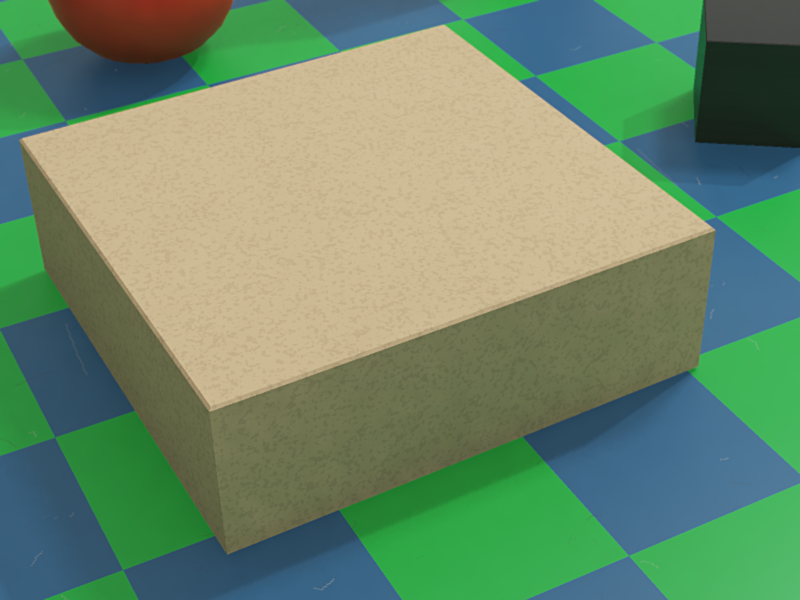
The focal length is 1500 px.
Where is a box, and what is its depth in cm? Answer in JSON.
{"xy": [360, 273], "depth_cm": 41.0}
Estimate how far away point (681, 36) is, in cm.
63.2
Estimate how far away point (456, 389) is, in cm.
40.6
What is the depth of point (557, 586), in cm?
38.5
